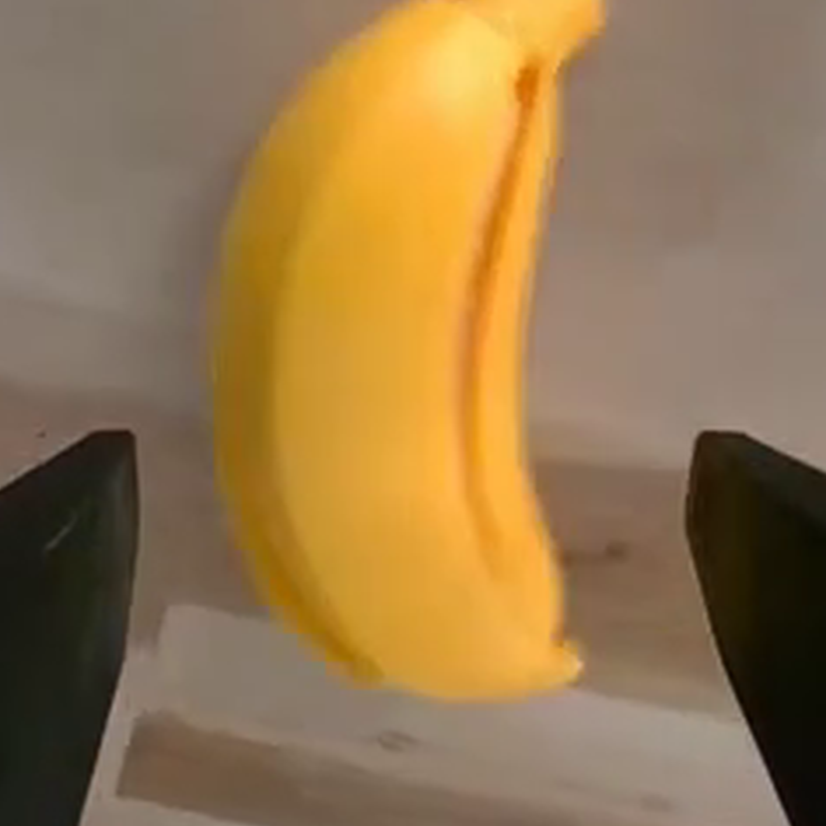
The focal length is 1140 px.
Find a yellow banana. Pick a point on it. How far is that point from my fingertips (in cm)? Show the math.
Where the fingertips would meet: at (438, 492), depth ≈ 11.0 cm
Yellow banana: at (393, 358), depth ≈ 11.5 cm
Forward = object depth - fingertip depth = 11.5 - 11.0 = 0.5 cm
Right of the fingertips ≈ -0.4 cm
Down from the fingertips ≈ -1.2 cm
Straight-line distance = sqrt(forward^2 + right^2 + down^2) = sqrt(0.5^2 + (-0.4)^2 + (-1.2)^2) = 1.4 cm
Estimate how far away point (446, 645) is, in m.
0.13
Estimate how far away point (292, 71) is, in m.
0.13
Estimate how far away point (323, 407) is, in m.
0.12
